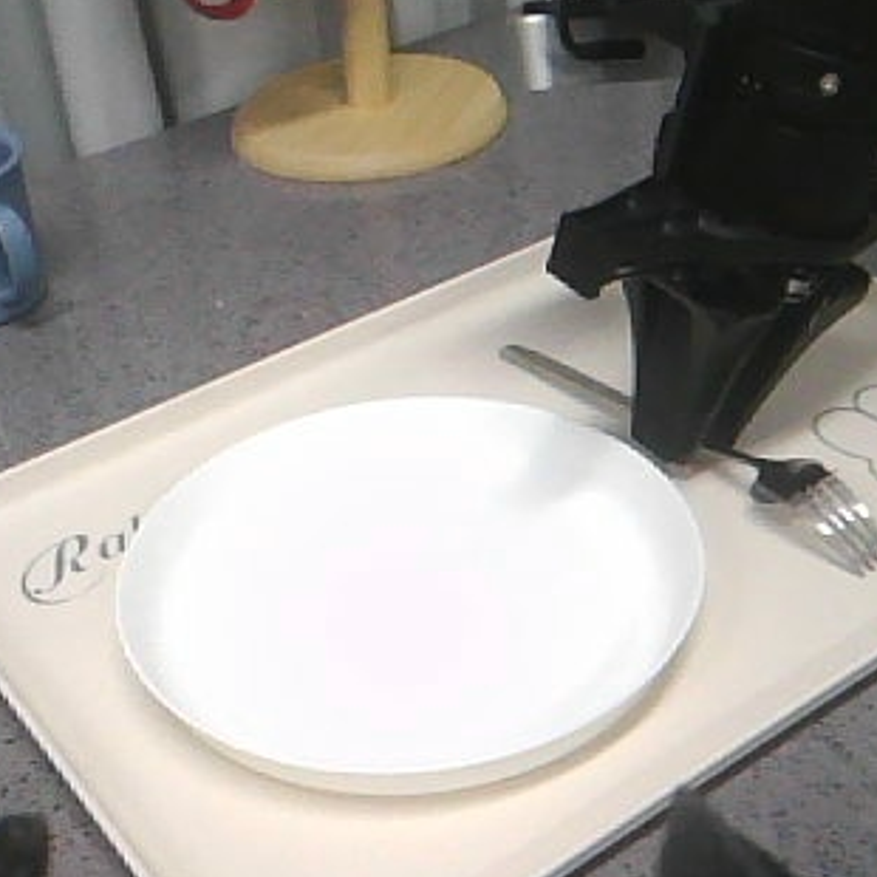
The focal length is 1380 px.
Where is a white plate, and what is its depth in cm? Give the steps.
Pixel: (405, 592)
Edge pixels: (116, 612), (704, 578)
Size in the image = √((704 − 116)² + (612 − 578)²) = 589 px
Physical size ≈ 18.1 cm
Distance from the camera = focal length × physical size ÷ size in the image = 1380 × 18.1 ÷ 589 = 42.4 cm
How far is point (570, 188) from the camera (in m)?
0.681
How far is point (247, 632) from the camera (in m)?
0.442
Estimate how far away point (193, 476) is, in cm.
48.1
